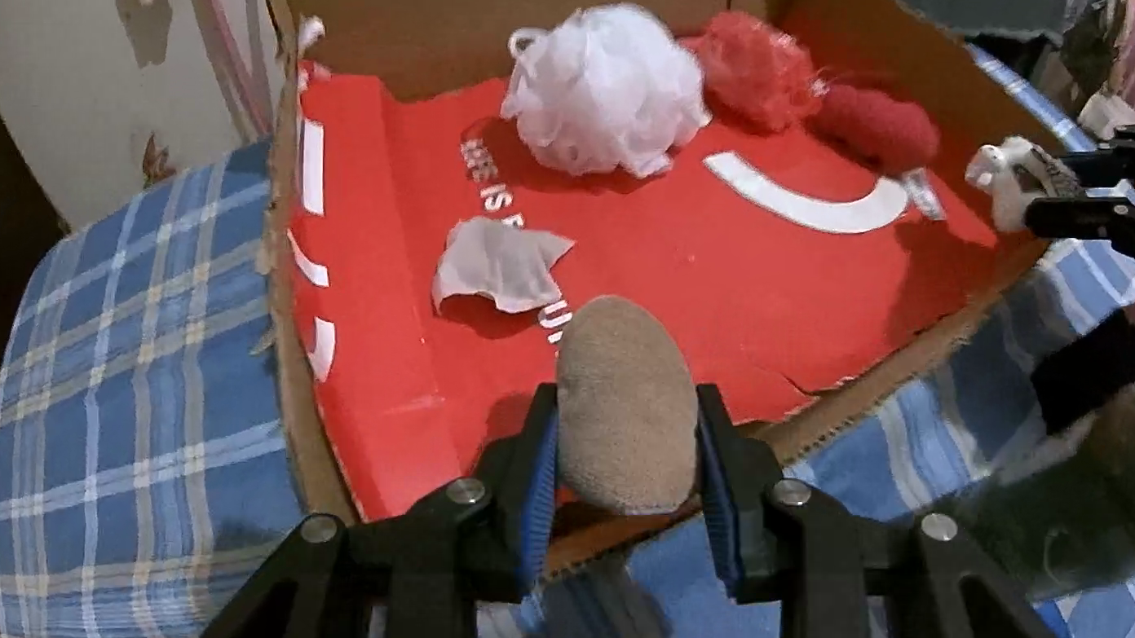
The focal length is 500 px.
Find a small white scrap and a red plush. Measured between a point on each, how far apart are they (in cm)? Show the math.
Small white scrap: pixel (492, 260), depth: about 18.2 cm
Red plush: pixel (894, 134), depth: about 24.6 cm
Gap in the image plane: about 21.4 cm
Depth gap = 24.6 - 18.2 = 6.4 cm
Distance = sqrt(gap in the image plane^2 + depth gap^2) = sqrt(21.4^2 + 6.4^2) = 22.3 cm
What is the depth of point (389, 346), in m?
0.153
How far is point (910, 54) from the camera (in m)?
0.269
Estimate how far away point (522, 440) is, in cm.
9.2
